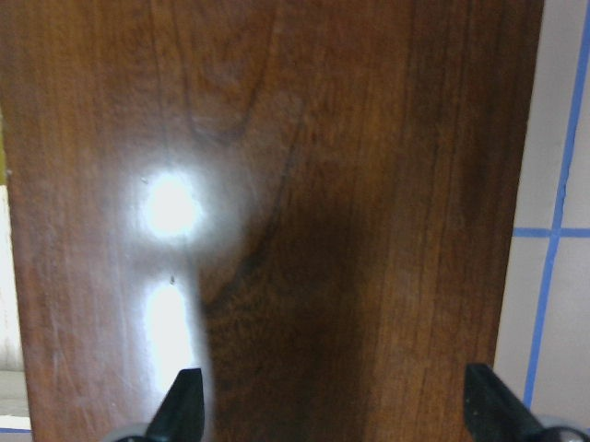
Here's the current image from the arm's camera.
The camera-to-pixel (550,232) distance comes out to 44.3 cm.
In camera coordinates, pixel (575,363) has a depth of 47.6 cm.
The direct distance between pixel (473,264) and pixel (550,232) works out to 27.7 cm.
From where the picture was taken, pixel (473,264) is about 22.5 cm away.
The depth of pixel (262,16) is 20.0 cm.
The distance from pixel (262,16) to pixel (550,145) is 35.1 cm.
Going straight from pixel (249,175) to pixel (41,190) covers 10.3 cm.
